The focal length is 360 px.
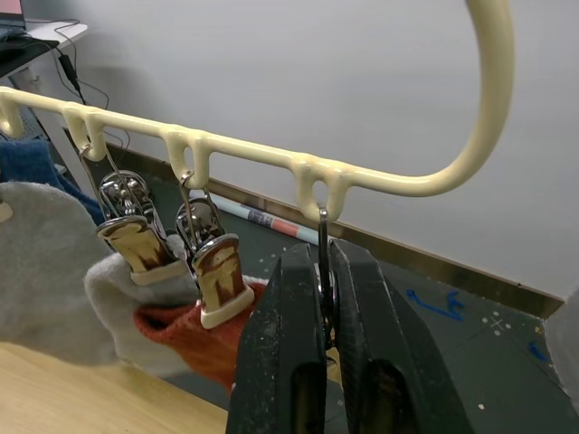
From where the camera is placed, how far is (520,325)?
37.02 inches

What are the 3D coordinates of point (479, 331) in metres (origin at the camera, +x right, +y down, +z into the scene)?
(0.514, 0.320, 0.930)

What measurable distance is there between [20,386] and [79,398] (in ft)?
0.173

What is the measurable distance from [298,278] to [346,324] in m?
0.014

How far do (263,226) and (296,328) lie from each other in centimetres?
111.2

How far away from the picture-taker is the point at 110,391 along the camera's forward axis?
0.280m

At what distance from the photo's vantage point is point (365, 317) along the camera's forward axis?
0.066 meters

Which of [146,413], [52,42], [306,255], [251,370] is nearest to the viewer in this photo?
[251,370]

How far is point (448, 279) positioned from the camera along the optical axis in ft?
3.392

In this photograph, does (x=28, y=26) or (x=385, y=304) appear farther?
(x=28, y=26)

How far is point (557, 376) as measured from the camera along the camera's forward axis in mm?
845

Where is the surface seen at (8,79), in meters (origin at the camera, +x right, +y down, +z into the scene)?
(-0.705, -0.336, 0.874)

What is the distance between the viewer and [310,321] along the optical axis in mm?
66

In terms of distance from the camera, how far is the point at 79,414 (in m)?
0.270

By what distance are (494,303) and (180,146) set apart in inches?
43.68

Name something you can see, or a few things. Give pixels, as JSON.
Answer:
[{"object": "glossy cream hanger", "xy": [235, 150]}]

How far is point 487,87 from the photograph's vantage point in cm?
7.4

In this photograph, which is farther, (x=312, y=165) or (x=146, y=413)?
(x=146, y=413)
